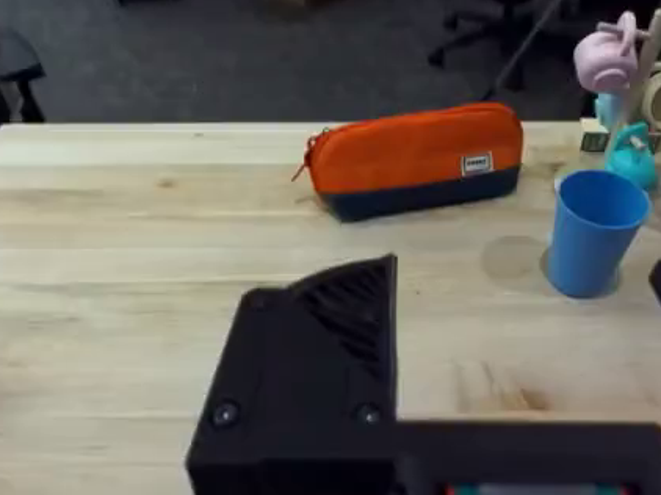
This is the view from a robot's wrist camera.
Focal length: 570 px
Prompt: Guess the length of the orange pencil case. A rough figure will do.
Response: 23 cm

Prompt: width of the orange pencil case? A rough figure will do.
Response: 10 cm

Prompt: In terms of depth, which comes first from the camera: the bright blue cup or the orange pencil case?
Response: The bright blue cup

